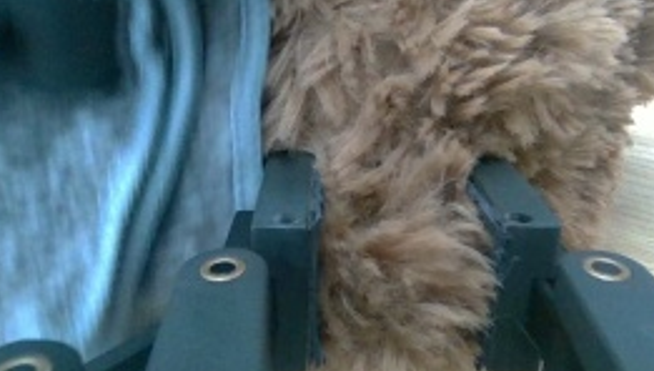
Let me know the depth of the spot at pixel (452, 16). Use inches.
around 3.3 in
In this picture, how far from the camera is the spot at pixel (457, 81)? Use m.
around 0.084 m
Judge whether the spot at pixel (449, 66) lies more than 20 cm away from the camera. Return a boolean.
false
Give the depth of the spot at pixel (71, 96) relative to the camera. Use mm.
around 96 mm
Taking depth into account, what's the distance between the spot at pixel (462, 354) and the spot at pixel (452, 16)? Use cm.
around 5.2 cm
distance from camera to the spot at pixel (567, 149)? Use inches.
around 3.7 in
